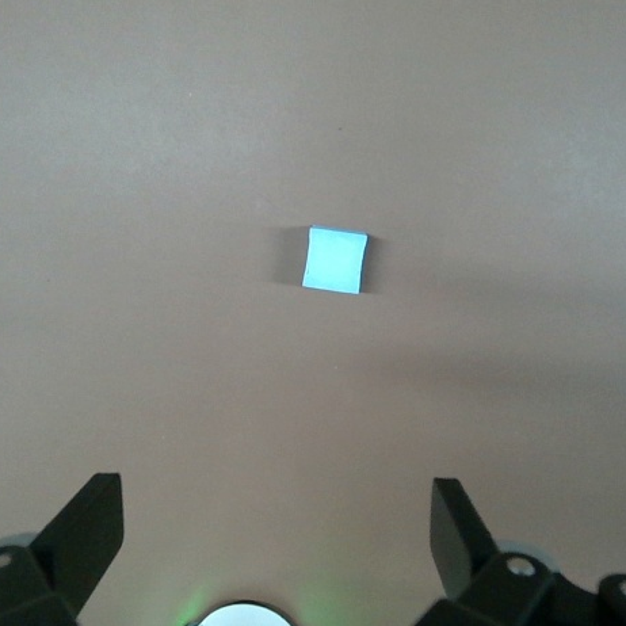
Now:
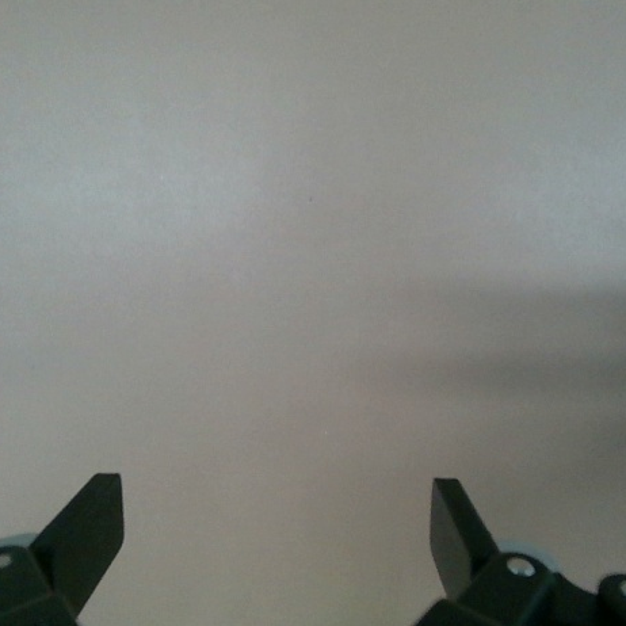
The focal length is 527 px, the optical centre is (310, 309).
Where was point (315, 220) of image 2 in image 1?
[343, 151]
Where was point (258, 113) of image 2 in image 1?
[293, 33]
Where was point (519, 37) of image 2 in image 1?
out of view
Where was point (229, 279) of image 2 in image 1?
[251, 206]
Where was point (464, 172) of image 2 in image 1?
[499, 113]
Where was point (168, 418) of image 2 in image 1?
[180, 341]
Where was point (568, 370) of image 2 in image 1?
[583, 325]
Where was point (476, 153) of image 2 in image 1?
[514, 94]
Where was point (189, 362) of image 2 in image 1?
[204, 287]
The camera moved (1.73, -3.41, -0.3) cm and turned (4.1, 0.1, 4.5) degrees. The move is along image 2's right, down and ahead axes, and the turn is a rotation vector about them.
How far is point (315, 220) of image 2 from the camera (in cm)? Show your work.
Same point in image 1: (343, 151)
Lens distortion: small
Without the rotation = (343, 151) rotated by (-4.1, -0.1, -4.5) degrees = (331, 189)
Disparity in y = 189 - 220 = -31 px
Pixels from centre = 189 - 309 = -120 px
Depth = (focal length * move down - pixels from centre * move ahead) / disparity = (527 * (-3.41) - (-120) * (-0.3)) / (-31) = (-1797.07 - 36) / (-31) = -1833.07 / (-31) = 59.1 cm
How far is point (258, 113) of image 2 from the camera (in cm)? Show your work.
Same point in image 1: (293, 33)
Lens distortion: small
Without the rotation = (293, 33) rotated by (-4.1, -0.1, -4.5) degrees = (273, 81)
Disparity in y = 81 - 113 = -32 px
Pixels from centre = 81 - 309 = -228 px
Depth = (focal length * move down - pixels from centre * move ahead) / disparity = (527 * (-3.41) - (-228) * (-0.3)) / (-32) = (-1797.07 - 68.4) / (-32) = -1865.47 / (-32) = 58.3 cm
